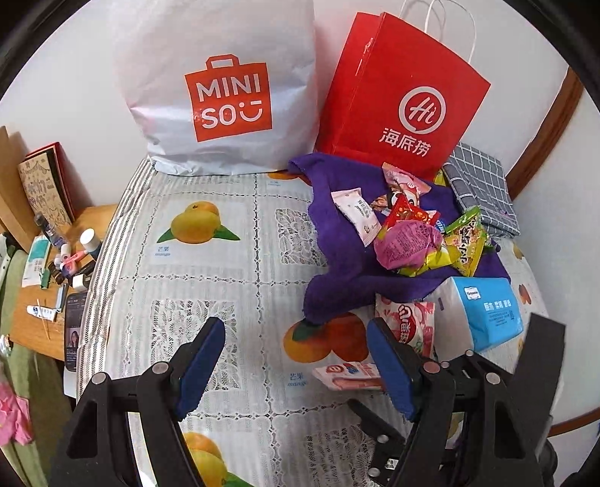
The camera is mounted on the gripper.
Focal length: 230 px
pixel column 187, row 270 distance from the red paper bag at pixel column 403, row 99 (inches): 14
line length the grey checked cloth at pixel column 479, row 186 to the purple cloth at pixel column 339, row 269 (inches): 19
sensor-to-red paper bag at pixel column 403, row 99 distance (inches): 10
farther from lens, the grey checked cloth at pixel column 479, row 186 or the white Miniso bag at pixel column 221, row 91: grey checked cloth
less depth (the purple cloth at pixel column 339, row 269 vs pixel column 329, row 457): pixel column 329, row 457
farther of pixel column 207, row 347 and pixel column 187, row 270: pixel column 187, row 270
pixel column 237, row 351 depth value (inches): 7
